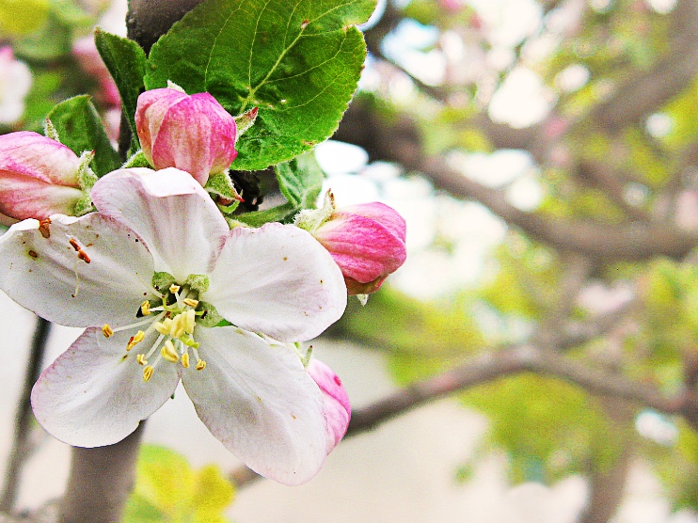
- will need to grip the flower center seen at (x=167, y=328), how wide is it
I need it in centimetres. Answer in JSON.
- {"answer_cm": 1.3}
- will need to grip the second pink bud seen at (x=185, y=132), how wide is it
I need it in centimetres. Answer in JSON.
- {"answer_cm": 1.3}
